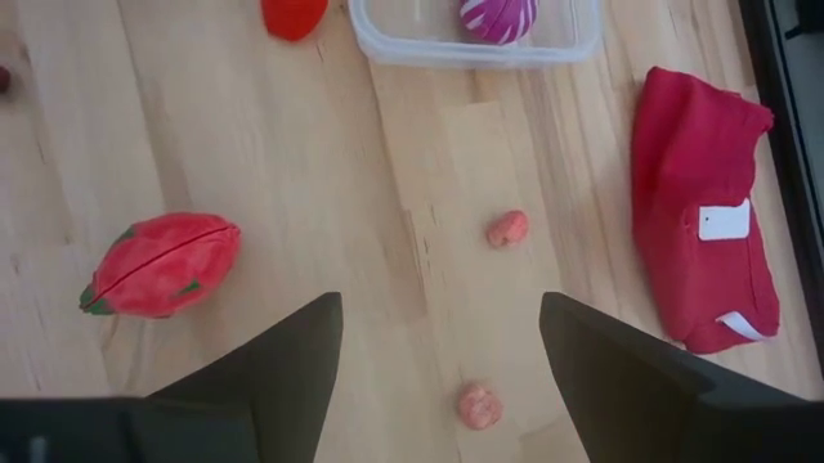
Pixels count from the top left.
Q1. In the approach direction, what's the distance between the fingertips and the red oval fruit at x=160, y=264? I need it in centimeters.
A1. About 8.0 centimeters

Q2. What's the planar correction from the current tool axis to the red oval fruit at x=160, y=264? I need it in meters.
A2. 0.126 meters left, then 0.025 meters down

